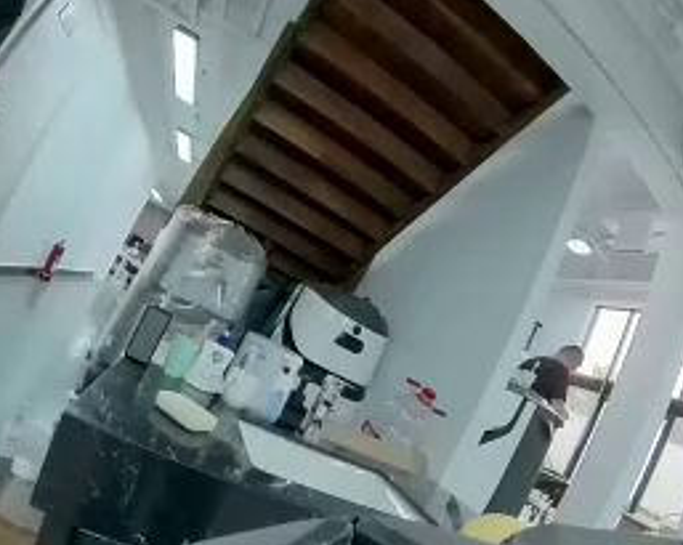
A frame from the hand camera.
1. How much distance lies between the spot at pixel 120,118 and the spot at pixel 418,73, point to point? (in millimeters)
2859
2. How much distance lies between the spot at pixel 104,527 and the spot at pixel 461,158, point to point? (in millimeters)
2325
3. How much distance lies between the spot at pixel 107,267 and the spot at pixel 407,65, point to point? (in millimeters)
4547
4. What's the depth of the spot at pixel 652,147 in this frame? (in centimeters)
167.1
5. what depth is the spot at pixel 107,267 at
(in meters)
4.867
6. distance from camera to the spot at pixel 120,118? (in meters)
3.445
